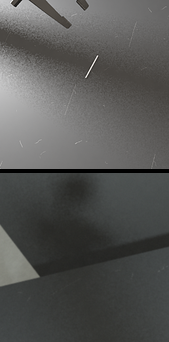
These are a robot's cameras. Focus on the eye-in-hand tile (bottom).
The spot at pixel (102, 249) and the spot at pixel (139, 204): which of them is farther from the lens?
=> The spot at pixel (102, 249).
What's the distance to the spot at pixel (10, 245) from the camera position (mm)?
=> 2784 mm.
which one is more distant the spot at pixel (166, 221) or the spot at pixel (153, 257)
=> The spot at pixel (166, 221).
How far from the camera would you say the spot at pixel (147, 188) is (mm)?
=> 573 mm.
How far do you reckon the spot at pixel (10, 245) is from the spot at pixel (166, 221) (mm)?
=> 2444 mm.
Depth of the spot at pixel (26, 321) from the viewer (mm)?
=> 460 mm.
